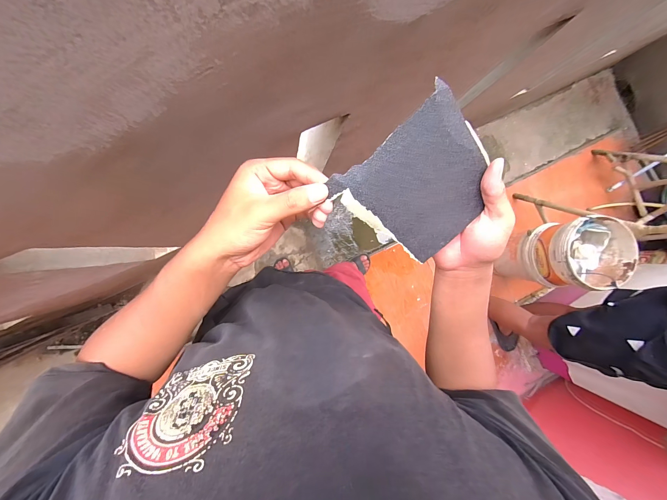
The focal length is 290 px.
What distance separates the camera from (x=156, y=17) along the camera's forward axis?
175 mm

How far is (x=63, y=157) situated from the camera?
0.26 meters

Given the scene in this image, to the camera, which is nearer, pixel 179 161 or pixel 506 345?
pixel 179 161

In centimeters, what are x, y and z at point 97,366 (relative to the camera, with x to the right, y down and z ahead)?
(-25.6, 12.7, 31.0)

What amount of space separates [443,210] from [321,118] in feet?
0.87

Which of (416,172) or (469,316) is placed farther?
(469,316)

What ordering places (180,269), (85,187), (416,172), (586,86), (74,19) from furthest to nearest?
1. (586,86)
2. (85,187)
3. (180,269)
4. (416,172)
5. (74,19)

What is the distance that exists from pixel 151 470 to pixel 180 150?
0.30m

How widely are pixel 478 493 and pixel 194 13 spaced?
1.172ft

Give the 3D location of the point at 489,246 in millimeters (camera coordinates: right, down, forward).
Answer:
(161, -3, 295)

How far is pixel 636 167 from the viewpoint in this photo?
1631 millimetres

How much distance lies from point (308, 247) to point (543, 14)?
1.21m

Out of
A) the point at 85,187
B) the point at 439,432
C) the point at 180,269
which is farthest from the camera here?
the point at 85,187

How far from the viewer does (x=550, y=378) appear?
65.25 inches

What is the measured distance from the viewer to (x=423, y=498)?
0.17 metres

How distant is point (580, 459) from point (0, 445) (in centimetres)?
206.0

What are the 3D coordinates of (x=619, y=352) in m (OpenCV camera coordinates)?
(0.851, 0.305, 0.853)

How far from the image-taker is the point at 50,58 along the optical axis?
6.63 inches

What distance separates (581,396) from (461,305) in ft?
5.72

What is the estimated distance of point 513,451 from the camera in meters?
0.23

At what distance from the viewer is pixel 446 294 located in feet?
1.17

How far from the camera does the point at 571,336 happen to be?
1008 mm

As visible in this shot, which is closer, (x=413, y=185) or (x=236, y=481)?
(x=236, y=481)
